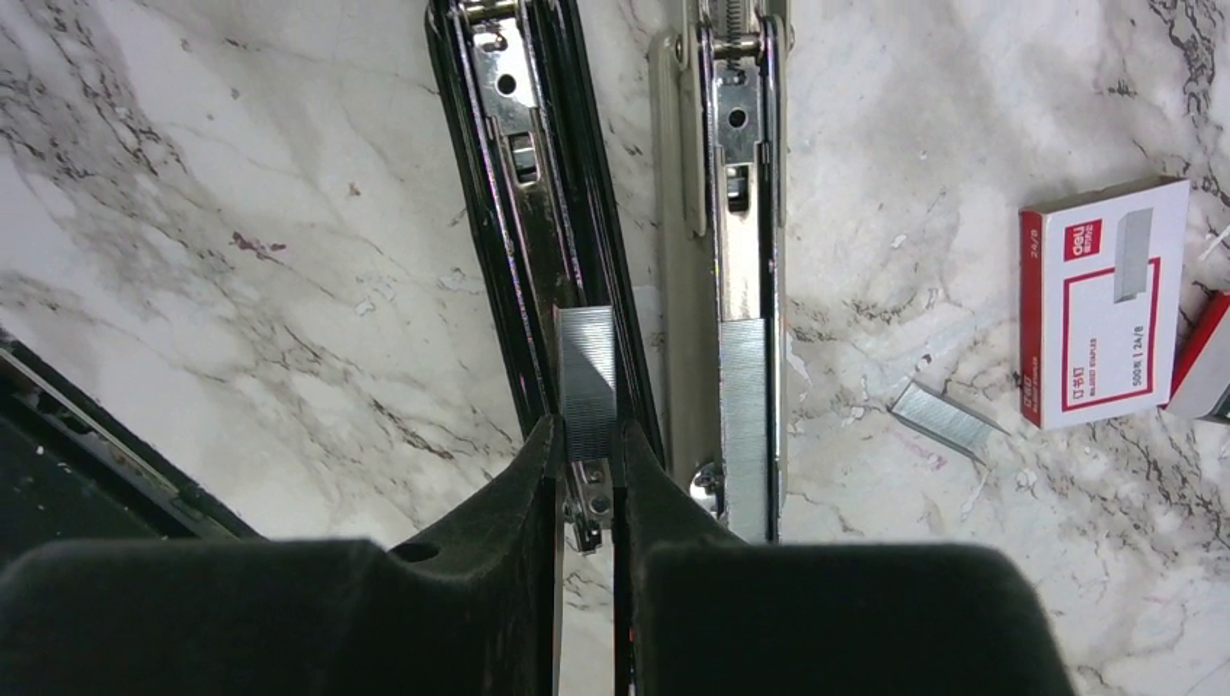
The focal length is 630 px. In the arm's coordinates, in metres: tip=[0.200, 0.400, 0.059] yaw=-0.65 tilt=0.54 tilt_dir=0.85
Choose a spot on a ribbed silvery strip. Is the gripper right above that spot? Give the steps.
Ribbed silvery strip: pixel (586, 322)
Spot straight below the gripper: (595, 366)
Error right in the image ≈ -0.001 m
Error up in the image ≈ 0.027 m
Image right, in the arm's axes = (cos(yaw), sin(yaw)) = (cos(-0.65), sin(-0.65)) = (0.796, -0.605)
Image up, in the arm's axes = (-sin(yaw), cos(yaw)) = (0.605, 0.796)
Move = error right * image right + error up * image up = -0.001 * (0.796, -0.605) + 0.027 * (0.605, 0.796) = (0.016, 0.022) m
Target = tip + move = (0.200, 0.400) + (0.016, 0.022) = (0.216, 0.422) m
Distance to move = sqrt(0.016^2 + 0.022^2) = 0.027 m
Lined up (within 0.02 m)? 0.027 >= 0.02, so no
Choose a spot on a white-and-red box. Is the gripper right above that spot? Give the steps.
White-and-red box: pixel (1100, 238)
Spot straight below the gripper: (595, 366)
Error right in the image ≈ 0.139 m
Error up in the image ≈ 0.039 m
Image right, in the arm's axes = (cos(yaw), sin(yaw)) = (cos(-0.65), sin(-0.65)) = (0.796, -0.605)
Image up, in the arm's axes = (-sin(yaw), cos(yaw)) = (0.605, 0.796)
Move = error right * image right + error up * image up = 0.139 * (0.796, -0.605) + 0.039 * (0.605, 0.796) = (0.134, -0.053) m
Target = tip + move = (0.200, 0.400) + (0.134, -0.053) = (0.334, 0.347) m
Distance to move = sqrt(0.134^2 + (-0.053)^2) = 0.144 m
Lined up (within 0.02 m)? 0.144 >= 0.02, so no
